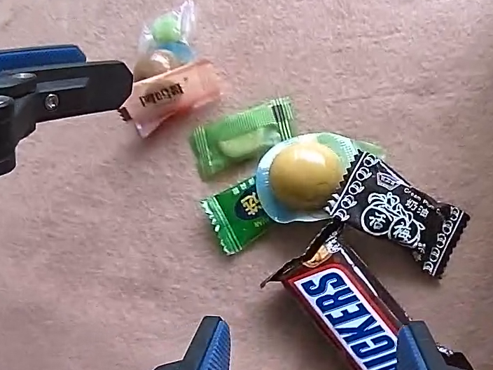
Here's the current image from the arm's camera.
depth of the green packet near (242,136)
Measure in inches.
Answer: 7.2 in
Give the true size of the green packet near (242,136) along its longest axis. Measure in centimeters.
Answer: 4.7 cm
